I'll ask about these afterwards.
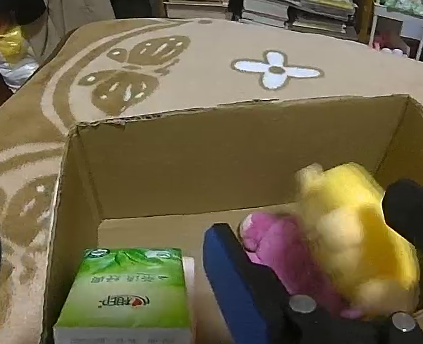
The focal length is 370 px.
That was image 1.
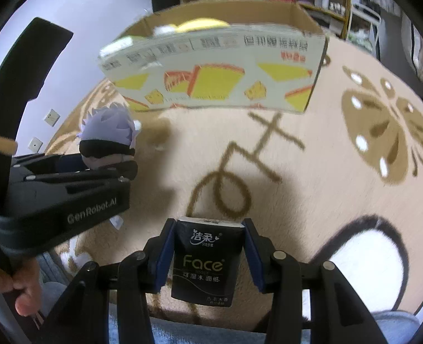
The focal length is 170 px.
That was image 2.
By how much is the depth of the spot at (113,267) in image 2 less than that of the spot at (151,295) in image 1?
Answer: 8.3cm
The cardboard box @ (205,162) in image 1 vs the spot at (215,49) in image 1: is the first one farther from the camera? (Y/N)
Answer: N
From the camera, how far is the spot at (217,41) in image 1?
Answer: 50.8cm
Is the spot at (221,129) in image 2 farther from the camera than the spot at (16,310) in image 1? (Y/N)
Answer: N
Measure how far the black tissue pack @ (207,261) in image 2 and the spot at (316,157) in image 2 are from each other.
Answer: 15.0cm
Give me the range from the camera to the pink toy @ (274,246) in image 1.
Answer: 24.8cm
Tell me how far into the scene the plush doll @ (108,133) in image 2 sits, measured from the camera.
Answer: 12.4cm
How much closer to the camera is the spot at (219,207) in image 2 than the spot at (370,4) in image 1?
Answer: 82.9cm
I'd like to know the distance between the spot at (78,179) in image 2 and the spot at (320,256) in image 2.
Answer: 19.8cm
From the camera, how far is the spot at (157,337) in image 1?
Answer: 13.2cm
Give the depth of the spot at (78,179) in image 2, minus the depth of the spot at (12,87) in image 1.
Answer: -103.1cm
